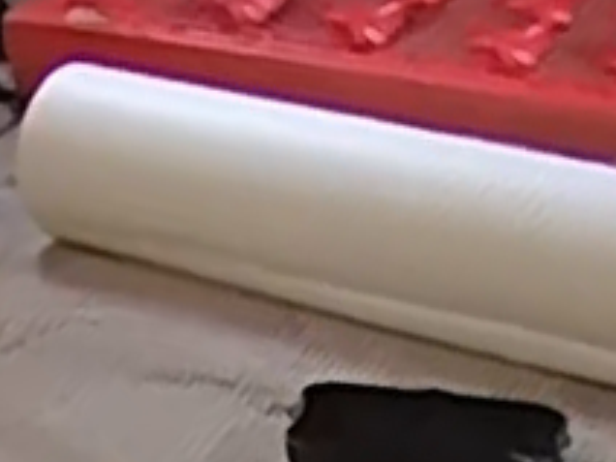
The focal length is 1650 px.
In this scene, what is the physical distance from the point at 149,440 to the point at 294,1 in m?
0.377

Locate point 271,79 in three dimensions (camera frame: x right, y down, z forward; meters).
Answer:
(-0.019, -0.082, 0.904)

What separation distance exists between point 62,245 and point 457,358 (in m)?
0.209

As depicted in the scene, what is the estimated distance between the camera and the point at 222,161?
776 mm

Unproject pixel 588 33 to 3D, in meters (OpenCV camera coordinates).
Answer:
(0.188, -0.133, 1.103)

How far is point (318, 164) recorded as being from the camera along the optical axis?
76.4 centimetres

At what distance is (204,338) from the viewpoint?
759 mm

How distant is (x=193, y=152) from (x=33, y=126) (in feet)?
0.256

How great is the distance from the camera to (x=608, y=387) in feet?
2.351

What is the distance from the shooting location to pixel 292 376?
2.403 feet

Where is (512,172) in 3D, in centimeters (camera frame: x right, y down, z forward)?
(9.2, -2.6, 74.0)

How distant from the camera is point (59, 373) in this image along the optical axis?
73.9 cm

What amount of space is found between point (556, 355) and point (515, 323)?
0.023 m

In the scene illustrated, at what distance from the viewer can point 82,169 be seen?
0.797m

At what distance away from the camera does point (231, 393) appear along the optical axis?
0.722 meters

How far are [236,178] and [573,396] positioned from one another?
18.6cm

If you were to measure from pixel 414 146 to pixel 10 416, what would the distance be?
0.213 metres

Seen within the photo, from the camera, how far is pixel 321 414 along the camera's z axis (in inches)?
26.29
